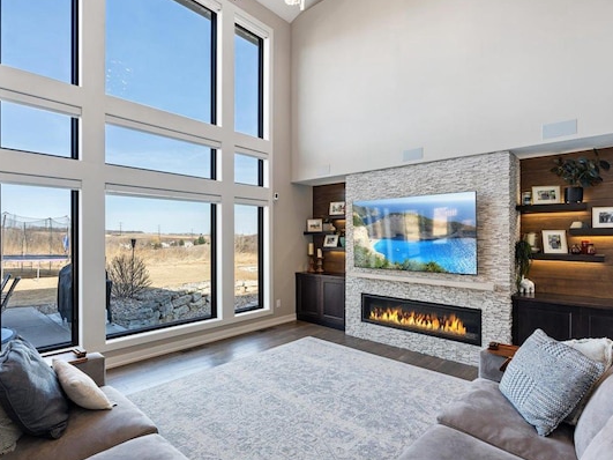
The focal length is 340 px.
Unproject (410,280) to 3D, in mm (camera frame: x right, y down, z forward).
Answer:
(1399, 675, 4577)

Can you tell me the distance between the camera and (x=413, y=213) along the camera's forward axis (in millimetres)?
4542

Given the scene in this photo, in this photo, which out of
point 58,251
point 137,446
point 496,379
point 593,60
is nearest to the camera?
point 137,446

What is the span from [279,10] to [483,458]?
21.8 ft

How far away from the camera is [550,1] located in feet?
11.6

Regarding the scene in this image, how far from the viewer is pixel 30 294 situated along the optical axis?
148 inches

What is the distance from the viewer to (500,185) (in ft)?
12.8

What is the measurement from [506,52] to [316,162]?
2998 millimetres

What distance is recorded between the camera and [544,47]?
359 cm

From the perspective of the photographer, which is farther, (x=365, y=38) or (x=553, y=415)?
(x=365, y=38)

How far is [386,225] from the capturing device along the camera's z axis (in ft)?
15.9

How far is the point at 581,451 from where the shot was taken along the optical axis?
1456mm

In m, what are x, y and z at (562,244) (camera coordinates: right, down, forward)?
(2.92, 0.16, 3.82)

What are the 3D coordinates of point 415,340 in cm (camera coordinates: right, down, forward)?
(146, 148, 457)

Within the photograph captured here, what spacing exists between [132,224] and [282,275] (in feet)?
8.39

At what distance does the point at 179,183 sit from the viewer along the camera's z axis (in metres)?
4.73

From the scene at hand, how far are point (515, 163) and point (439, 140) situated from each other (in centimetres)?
93

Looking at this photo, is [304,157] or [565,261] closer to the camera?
[565,261]

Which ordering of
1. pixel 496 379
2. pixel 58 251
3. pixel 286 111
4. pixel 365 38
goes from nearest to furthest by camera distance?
pixel 496 379 < pixel 58 251 < pixel 365 38 < pixel 286 111

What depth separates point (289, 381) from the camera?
3498 millimetres

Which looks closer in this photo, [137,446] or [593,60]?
[137,446]

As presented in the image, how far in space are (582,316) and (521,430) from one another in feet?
7.91

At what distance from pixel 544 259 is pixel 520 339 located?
968 mm
